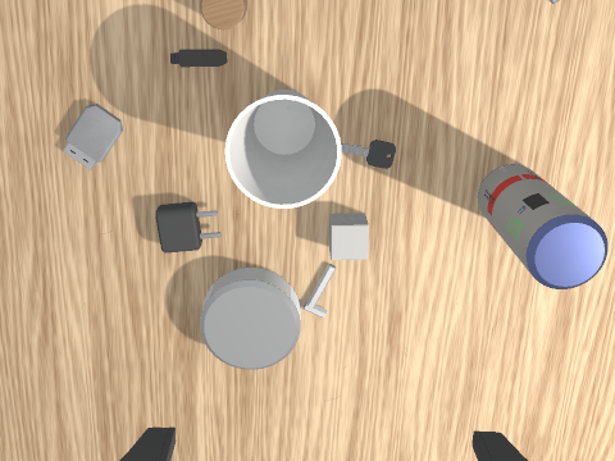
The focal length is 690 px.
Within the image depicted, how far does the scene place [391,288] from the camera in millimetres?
603

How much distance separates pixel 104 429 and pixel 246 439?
0.135 meters

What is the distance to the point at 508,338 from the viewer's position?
2.045 feet

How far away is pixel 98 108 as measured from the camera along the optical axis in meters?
0.533

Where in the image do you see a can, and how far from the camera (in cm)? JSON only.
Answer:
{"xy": [542, 227], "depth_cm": 44.6}

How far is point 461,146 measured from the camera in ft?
1.838

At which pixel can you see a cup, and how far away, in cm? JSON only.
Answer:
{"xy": [283, 150], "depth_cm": 55.4}

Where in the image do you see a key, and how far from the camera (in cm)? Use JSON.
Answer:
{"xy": [373, 153], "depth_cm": 55.7}

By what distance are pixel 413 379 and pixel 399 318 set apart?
6.6 centimetres

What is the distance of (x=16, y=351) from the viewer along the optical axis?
0.616 m

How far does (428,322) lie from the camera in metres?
0.616

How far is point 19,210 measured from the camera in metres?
0.570

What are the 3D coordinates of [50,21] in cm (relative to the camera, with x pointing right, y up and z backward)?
(-19.5, 15.9, -51.8)

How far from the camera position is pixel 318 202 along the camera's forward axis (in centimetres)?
57.4

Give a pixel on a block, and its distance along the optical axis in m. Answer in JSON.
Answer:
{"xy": [349, 236], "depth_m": 0.553}

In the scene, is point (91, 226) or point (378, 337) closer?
point (91, 226)

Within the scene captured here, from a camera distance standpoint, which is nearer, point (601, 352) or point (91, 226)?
point (91, 226)

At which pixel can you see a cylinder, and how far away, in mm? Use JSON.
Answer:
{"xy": [223, 13], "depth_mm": 481}

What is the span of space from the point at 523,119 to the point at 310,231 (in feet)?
0.638

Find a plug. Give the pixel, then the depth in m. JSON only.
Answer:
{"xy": [199, 58], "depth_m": 0.526}

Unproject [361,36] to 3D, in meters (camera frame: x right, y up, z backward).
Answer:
(0.042, 0.149, -0.528)

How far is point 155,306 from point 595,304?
1.275 ft
